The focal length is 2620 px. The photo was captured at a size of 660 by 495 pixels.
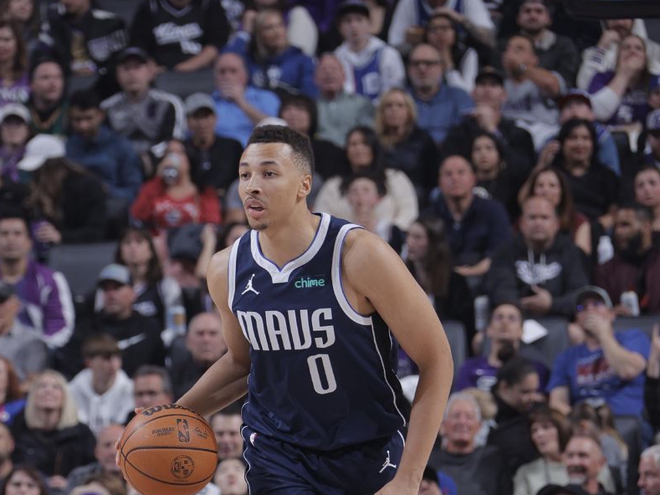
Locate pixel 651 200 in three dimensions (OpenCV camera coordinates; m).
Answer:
(2.22, -0.33, 18.08)

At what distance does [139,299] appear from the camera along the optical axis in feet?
58.3

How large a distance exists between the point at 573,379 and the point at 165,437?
751cm

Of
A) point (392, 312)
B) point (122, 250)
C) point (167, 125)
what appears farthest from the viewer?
point (167, 125)

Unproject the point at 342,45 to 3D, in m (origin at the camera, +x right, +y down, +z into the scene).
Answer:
(0.11, -1.73, 22.45)

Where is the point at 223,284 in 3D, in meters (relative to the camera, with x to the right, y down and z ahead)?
(-0.35, 0.12, 8.64)

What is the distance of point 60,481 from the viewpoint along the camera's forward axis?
49.0 ft

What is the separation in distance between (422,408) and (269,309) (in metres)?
0.68

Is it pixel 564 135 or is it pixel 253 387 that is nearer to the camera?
pixel 253 387

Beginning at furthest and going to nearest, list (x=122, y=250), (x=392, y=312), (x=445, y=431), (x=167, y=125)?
(x=167, y=125)
(x=122, y=250)
(x=445, y=431)
(x=392, y=312)

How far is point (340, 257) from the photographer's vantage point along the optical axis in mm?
8125

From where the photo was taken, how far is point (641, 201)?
59.6ft

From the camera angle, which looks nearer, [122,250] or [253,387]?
[253,387]

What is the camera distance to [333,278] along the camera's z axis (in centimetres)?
811

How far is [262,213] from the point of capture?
8.04m

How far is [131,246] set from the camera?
17750mm

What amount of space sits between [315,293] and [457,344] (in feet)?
27.1

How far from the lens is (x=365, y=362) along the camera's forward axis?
8195 mm

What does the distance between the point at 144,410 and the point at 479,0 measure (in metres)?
14.2

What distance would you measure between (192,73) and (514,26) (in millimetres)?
2853

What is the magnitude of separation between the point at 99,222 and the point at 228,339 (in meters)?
10.4

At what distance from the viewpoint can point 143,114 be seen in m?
21.1

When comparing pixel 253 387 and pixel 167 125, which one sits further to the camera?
pixel 167 125
